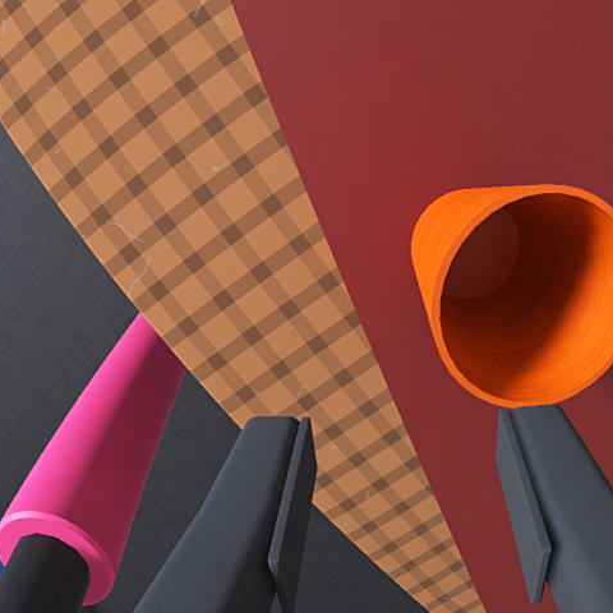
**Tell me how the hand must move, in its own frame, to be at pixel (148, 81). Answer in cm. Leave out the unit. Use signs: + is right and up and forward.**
-12.3, 6.5, 19.5

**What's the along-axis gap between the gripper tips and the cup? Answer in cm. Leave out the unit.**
19.6

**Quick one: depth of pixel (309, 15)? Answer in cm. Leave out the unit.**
25.0

